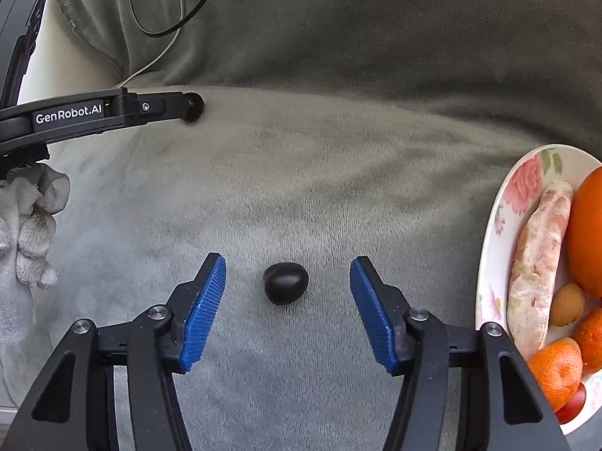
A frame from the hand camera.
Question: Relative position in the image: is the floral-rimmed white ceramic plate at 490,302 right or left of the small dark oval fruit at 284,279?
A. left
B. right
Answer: B

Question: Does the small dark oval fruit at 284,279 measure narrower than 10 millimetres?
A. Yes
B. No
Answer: B

